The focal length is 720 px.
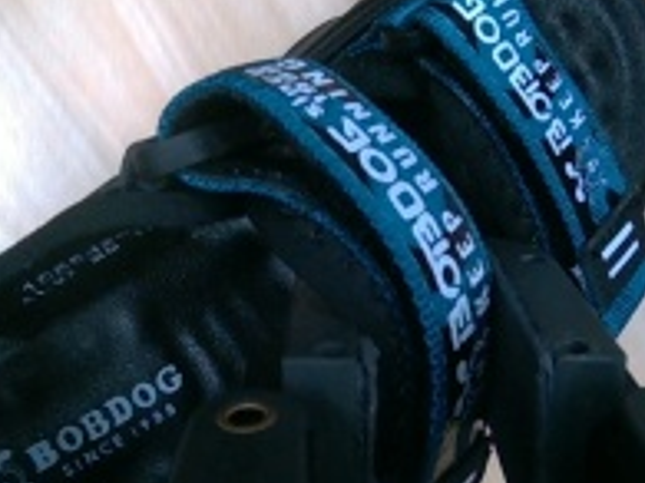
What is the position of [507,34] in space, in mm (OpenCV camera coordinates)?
(32, -35, 121)

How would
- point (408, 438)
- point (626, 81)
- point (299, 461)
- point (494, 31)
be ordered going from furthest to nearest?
point (626, 81) > point (494, 31) > point (408, 438) > point (299, 461)

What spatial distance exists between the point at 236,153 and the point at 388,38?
0.04 metres

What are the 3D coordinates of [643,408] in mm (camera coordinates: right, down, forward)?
(32, 17, 69)

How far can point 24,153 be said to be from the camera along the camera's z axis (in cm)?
16.4

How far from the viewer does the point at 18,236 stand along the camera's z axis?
0.17m

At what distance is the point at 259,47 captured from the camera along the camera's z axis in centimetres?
16.6

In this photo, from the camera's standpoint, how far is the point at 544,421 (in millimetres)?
73

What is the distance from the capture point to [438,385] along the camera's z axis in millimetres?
83

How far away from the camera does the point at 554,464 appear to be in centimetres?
7.4

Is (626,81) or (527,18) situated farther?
(626,81)

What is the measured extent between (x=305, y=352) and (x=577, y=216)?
0.07 metres

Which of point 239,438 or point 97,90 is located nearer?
point 239,438

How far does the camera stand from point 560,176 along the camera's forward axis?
11.9cm

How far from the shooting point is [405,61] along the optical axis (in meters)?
0.12

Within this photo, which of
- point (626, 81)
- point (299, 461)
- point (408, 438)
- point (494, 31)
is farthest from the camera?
point (626, 81)

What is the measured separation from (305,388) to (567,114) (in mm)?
76

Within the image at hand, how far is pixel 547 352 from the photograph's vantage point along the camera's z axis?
7.3 centimetres

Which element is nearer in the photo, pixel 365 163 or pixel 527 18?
pixel 365 163

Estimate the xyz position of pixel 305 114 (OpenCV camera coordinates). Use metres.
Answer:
(-0.002, -0.015, 0.085)

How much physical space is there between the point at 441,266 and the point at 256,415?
0.03m

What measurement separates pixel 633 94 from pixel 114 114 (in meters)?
0.12

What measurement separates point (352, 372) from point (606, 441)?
1.08 inches
